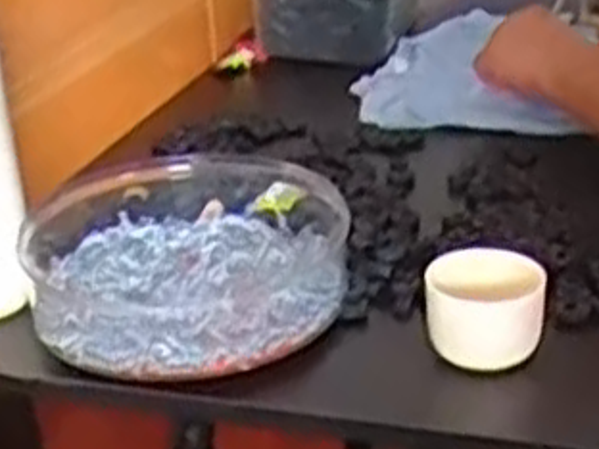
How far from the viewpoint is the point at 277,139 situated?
42.36 inches

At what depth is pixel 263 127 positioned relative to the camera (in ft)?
3.530

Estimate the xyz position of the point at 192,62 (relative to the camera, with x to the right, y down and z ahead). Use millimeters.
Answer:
(-110, -167, 1267)

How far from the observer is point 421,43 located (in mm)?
1283

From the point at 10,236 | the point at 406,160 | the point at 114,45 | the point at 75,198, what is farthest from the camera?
the point at 114,45

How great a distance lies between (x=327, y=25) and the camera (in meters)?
1.225

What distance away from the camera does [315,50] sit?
4.073 ft

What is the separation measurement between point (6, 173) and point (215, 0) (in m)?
0.543

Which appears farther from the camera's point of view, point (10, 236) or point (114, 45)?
point (114, 45)

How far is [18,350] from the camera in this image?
30.77 inches

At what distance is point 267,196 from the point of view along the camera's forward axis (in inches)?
34.26

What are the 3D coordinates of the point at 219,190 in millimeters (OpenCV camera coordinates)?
(-58, -24, 894)

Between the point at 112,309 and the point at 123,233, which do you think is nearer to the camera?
the point at 112,309

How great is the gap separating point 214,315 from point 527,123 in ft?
1.485

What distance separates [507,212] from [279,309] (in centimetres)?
23.4

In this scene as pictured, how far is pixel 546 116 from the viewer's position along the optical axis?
41.28 inches

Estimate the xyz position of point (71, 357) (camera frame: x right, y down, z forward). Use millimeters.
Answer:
(-131, 77, 718)

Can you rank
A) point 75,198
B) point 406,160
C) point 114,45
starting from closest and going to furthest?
point 75,198 → point 406,160 → point 114,45

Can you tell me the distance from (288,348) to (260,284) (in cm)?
5.1

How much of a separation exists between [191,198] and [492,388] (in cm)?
29.7

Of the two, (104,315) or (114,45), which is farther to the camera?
(114,45)

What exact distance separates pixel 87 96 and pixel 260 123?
0.294 m

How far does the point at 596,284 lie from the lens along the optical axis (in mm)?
773
